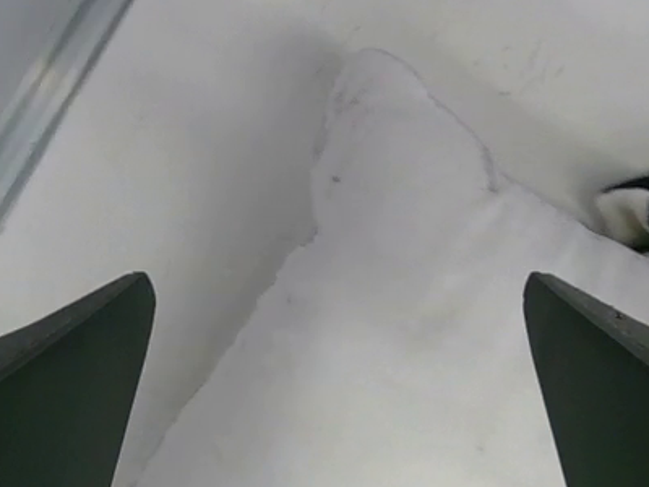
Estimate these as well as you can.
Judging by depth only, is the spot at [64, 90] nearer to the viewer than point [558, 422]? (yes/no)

no

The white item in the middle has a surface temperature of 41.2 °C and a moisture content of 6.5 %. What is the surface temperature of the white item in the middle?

41.2 °C

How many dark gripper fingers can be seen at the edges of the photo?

Two

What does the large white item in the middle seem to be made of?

It seems to be made of fabric.

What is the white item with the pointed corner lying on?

It is lying on a pale, whitish surface.

